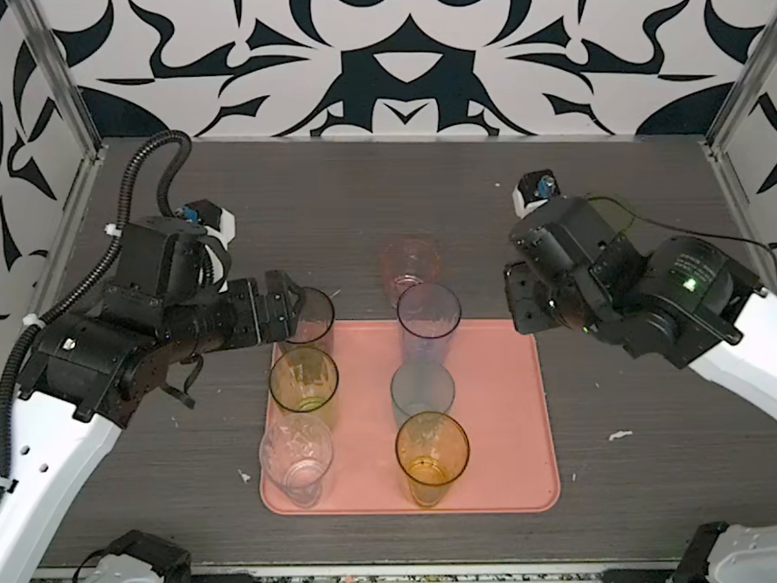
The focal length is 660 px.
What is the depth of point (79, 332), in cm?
48.1
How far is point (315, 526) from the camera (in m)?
0.82
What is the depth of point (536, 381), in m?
0.93
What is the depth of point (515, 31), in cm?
112.1
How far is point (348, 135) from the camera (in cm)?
127.4
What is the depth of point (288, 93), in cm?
121.3
